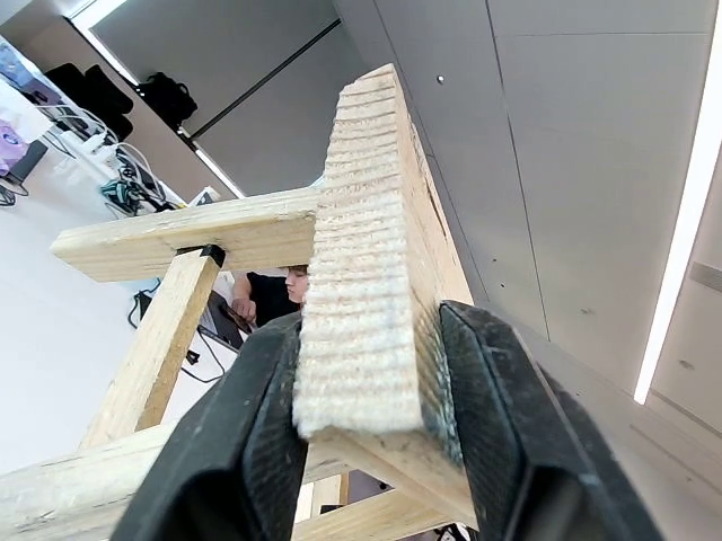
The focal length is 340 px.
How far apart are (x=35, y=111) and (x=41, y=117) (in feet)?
0.041

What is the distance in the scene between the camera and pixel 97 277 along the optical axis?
0.566 ft

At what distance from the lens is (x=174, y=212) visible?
0.160 m

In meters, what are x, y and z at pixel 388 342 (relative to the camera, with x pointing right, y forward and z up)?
(0.004, 0.070, -0.010)

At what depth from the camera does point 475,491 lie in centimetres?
6.7

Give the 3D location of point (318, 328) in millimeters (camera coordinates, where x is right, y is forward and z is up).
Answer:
(-11, 76, -8)

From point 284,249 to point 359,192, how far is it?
63mm

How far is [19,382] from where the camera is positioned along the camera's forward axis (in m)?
0.368

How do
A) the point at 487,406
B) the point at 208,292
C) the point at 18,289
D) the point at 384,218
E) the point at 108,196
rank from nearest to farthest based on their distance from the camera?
the point at 487,406 → the point at 384,218 → the point at 208,292 → the point at 18,289 → the point at 108,196

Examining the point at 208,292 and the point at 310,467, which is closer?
the point at 310,467

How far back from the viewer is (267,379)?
0.214 ft

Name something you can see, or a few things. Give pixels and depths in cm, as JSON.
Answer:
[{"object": "leg", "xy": [181, 238], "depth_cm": 15.4}, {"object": "crossbar", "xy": [152, 351], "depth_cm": 13.0}]

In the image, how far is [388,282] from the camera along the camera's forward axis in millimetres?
79

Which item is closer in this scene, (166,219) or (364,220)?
(364,220)

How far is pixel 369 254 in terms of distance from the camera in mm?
86

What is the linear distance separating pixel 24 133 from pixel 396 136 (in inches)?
31.52

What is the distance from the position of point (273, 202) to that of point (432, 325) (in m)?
0.097

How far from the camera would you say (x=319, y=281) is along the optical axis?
0.084 metres
